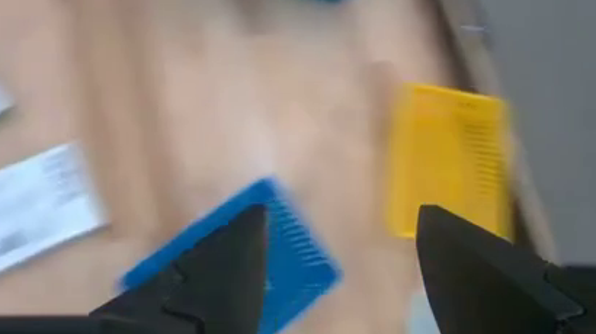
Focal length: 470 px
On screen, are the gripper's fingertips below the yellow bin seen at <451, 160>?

Yes.

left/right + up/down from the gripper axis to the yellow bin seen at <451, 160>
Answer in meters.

Shift 0.156 m right and 0.148 m down.

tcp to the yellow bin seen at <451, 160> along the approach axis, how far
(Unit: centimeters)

Still 38.5 cm.

